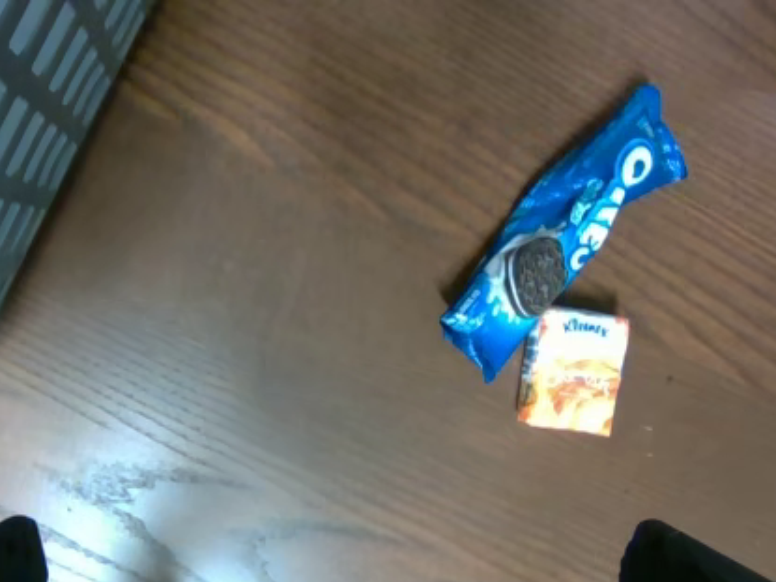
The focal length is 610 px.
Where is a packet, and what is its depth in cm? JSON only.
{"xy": [627, 165], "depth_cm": 33.8}
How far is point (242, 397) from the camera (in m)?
0.368
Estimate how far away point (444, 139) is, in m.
0.367
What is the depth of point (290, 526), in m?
0.378
